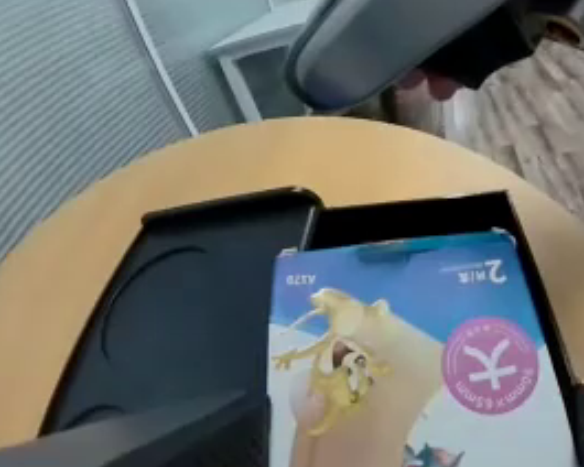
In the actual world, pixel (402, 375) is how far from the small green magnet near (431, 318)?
I don't see a small green magnet.
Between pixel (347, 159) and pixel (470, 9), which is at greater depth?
Pixel (347, 159) lies farther out.
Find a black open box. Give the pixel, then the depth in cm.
(393, 219), 20 cm
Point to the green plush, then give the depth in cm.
No green plush in view, so I can't say.
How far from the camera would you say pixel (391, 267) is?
The depth is 10 cm.
